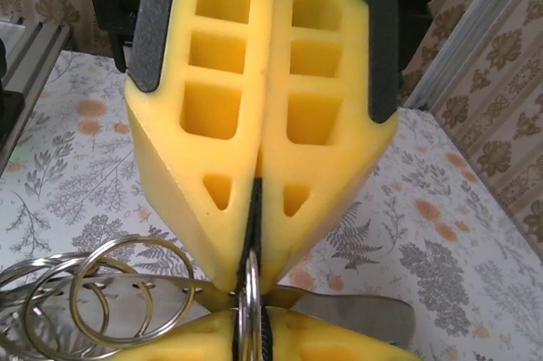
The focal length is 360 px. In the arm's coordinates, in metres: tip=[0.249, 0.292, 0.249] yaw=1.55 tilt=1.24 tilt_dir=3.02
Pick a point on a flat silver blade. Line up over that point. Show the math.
Flat silver blade: at (358, 313)
Going straight down, the gripper lands at: (252, 325)
Error right in the picture ≈ 0.183 m
Error up in the picture ≈ 0.131 m
Picture right, in the arm's axes = (cos(yaw), sin(yaw)) = (cos(1.55), sin(1.55)) = (0.021, 1.000)
Picture up, in the arm's axes = (-sin(yaw), cos(yaw)) = (-1.000, 0.021)
Move = error right · picture right + error up · picture up = 0.183 · (0.021, 1.000) + 0.131 · (-1.000, 0.021) = (-0.127, 0.186) m
Target = tip + move = (0.249, 0.292) + (-0.127, 0.186) = (0.122, 0.478) m
Length of the move = √((-0.127)² + 0.186²) = 0.225 m
Lined up before moving (within 0.02 m)? 0.225 ≥ 0.02, so no
